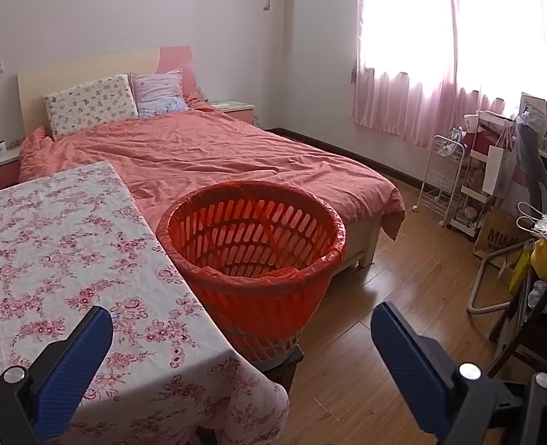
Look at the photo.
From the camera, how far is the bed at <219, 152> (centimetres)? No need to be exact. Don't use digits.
one hundred fifty-one centimetres
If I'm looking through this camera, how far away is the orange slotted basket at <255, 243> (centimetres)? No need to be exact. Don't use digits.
sixty-two centimetres
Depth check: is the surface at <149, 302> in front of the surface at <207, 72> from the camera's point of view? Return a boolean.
true
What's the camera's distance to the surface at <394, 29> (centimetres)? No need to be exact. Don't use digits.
two hundred six centimetres
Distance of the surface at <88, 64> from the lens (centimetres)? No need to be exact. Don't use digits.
one hundred eighty-five centimetres
